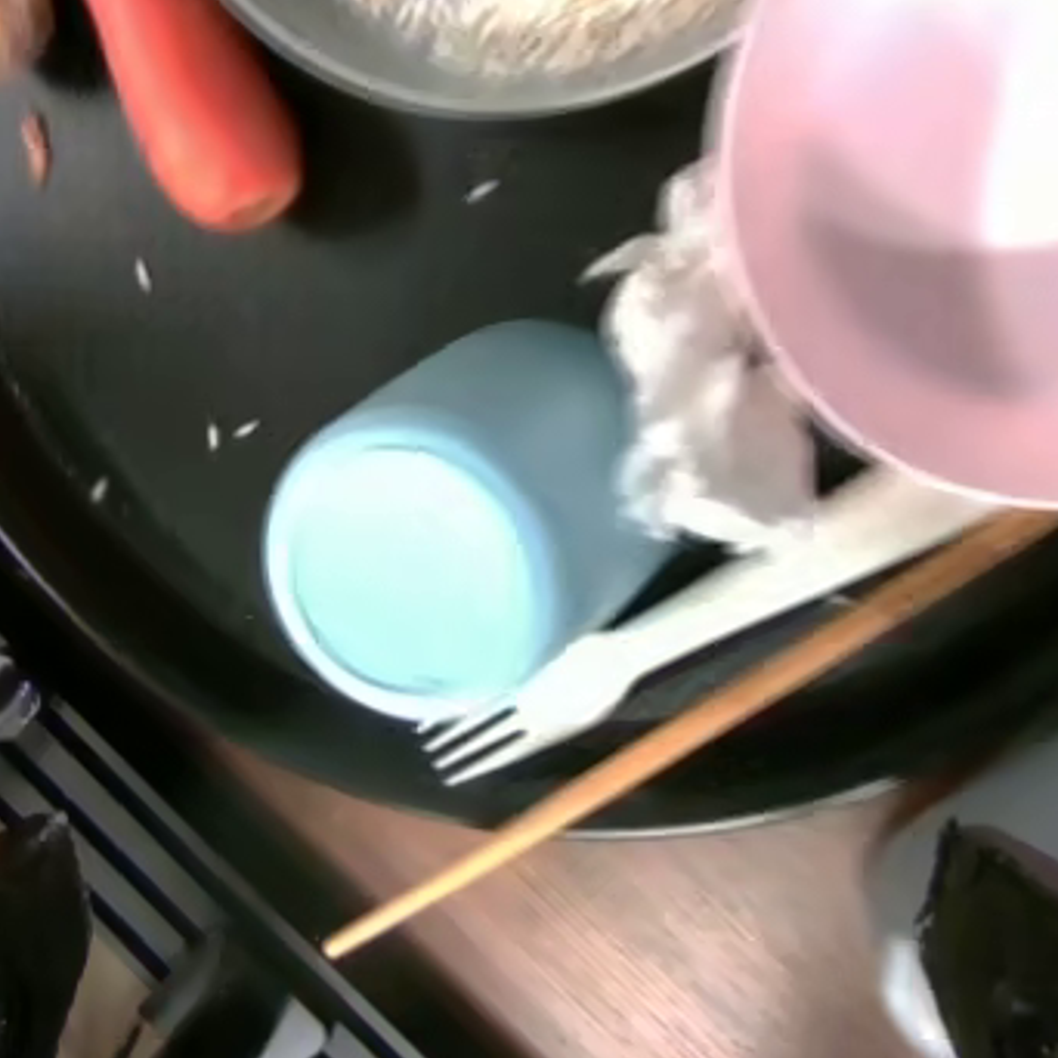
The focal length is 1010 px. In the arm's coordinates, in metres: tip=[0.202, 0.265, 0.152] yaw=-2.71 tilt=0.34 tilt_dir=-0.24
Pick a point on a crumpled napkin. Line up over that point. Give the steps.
Crumpled napkin: at (719, 416)
Where the gripper would land: (664, 554)
Offset right in the image ≈ 0.011 m
Offset up in the image ≈ 0.030 m
Image right, in the arm's axes = (cos(yaw), sin(yaw)) = (cos(-2.71), sin(-2.71)) = (-0.908, -0.418)
Image up, in the arm's axes = (-sin(yaw), cos(yaw)) = (0.418, -0.908)
Move = offset right * image right + offset up * image up = 0.011 * (-0.908, -0.418) + 0.030 * (0.418, -0.908) = (0.003, -0.032) m
New position = tip + move = (0.202, 0.265) + (0.003, -0.032) = (0.205, 0.233) m
Length of the move = sqrt(0.003^2 + (-0.032)^2) = 0.032 m
Lined up to begin with (within 0.02 m)? 0.032 >= 0.02, so no
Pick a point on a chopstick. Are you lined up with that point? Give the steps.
Chopstick: at (731, 722)
Where the gripper would land: (664, 554)
Offset right in the image ≈ 0.014 m
Offset up in the image ≈ -0.051 m
Image right, in the arm's axes = (cos(yaw), sin(yaw)) = (cos(-2.71), sin(-2.71)) = (-0.908, -0.418)
Image up, in the arm's axes = (-sin(yaw), cos(yaw)) = (0.418, -0.908)
Move = offset right * image right + offset up * image up = 0.014 * (-0.908, -0.418) + (-0.051) * (0.418, -0.908) = (-0.034, 0.040) m
New position = tip + move = (0.202, 0.265) + (-0.034, 0.040) = (0.168, 0.305) m
Length of the move = sqrt((-0.034)^2 + 0.040^2) = 0.052 m
Lined up (within 0.02 m)? 0.052 >= 0.02, so no
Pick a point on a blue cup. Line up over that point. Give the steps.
Blue cup: at (425, 555)
Where the gripper would land: (664, 554)
Offset right in the image ≈ -0.034 m
Offset up in the image ≈ 0.009 m
Image right, in the arm's axes = (cos(yaw), sin(yaw)) = (cos(-2.71), sin(-2.71)) = (-0.908, -0.418)
Image up, in the arm's axes = (-sin(yaw), cos(yaw)) = (0.418, -0.908)
Move = offset right * image right + offset up * image up = -0.034 * (-0.908, -0.418) + 0.009 * (0.418, -0.908) = (0.035, 0.006) m
New position = tip + move = (0.202, 0.265) + (0.035, 0.006) = (0.237, 0.271) m
Length of the move = sqrt(0.035^2 + 0.006^2) = 0.036 m
Lined up to begin with (within 0.02 m)? 0.036 >= 0.02, so no
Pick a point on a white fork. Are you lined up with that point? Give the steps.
White fork: at (747, 592)
Where the gripper would land: (664, 554)
Offset right in the image ≈ 0.016 m
Offset up in the image ≈ -0.015 m
Image right, in the arm's axes = (cos(yaw), sin(yaw)) = (cos(-2.71), sin(-2.71)) = (-0.908, -0.418)
Image up, in the arm's axes = (-sin(yaw), cos(yaw)) = (0.418, -0.908)
Move = offset right * image right + offset up * image up = 0.016 * (-0.908, -0.418) + (-0.015) * (0.418, -0.908) = (-0.021, 0.007) m
New position = tip + move = (0.202, 0.265) + (-0.021, 0.007) = (0.181, 0.272) m
Length of the move = sqrt((-0.021)^2 + 0.007^2) = 0.022 m
Lined up (within 0.02 m)? 0.022 >= 0.02, so no
